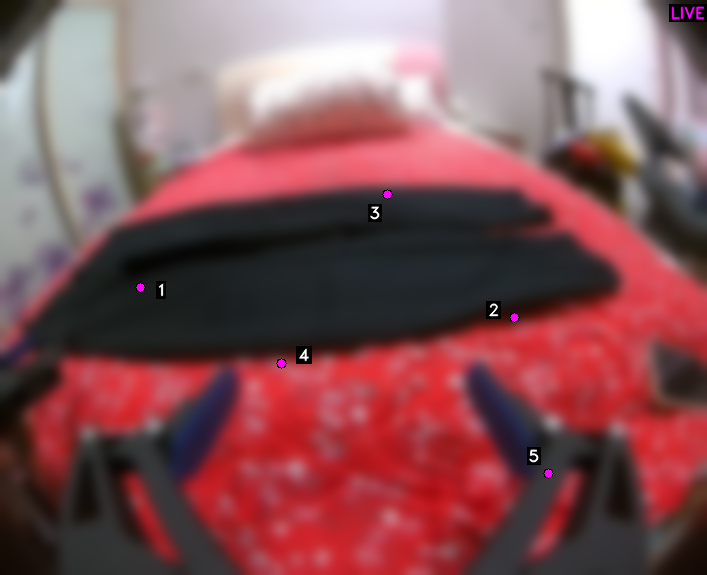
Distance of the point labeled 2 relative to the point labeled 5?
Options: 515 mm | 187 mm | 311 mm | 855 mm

187 mm

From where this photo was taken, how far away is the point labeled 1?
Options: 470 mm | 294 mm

294 mm

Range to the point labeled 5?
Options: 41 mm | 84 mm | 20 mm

41 mm

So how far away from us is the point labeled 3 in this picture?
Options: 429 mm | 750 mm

429 mm

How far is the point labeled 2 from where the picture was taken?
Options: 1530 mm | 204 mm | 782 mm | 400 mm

204 mm

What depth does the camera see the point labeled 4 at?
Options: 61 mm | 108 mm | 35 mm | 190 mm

190 mm

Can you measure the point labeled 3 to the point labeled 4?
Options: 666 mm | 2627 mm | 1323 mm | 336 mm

336 mm

